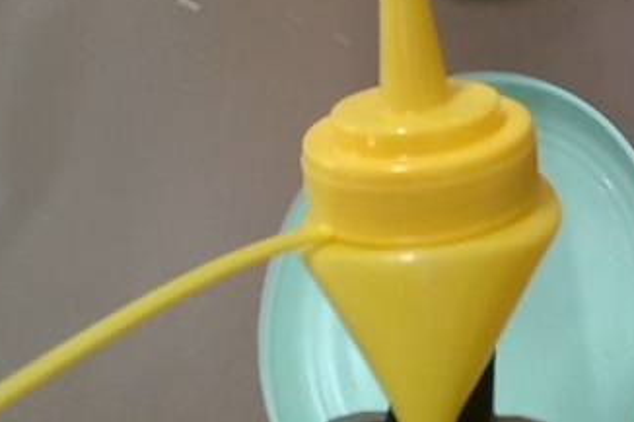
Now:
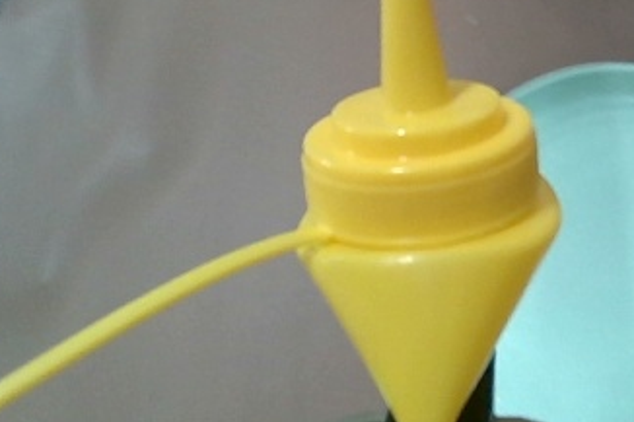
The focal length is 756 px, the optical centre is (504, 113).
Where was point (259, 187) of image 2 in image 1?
[120, 231]
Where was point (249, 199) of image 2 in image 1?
[110, 244]
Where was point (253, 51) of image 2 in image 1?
[118, 85]
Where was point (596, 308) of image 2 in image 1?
hidden
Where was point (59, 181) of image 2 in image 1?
out of view
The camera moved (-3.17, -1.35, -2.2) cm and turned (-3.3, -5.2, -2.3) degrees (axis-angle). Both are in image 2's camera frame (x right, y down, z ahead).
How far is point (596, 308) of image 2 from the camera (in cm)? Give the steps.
In image 1: hidden, so can't triangulate
Estimated depth ≈ 34.9 cm
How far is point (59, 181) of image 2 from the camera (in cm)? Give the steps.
In image 1: out of view, so can't triangulate
Estimated depth ≈ 65.1 cm
